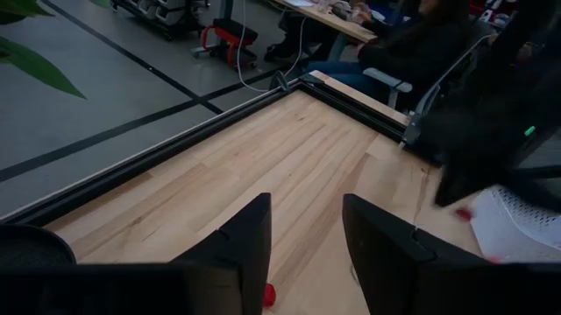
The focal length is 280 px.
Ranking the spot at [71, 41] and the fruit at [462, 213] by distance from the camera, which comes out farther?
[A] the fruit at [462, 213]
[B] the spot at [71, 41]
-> [B]
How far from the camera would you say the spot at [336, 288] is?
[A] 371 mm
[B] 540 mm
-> [A]
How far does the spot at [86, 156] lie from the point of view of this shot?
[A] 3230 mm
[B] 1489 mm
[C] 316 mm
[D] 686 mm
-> [B]
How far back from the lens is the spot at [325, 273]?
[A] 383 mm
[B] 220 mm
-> [A]
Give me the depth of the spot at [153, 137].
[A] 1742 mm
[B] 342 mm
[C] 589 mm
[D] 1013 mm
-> [A]
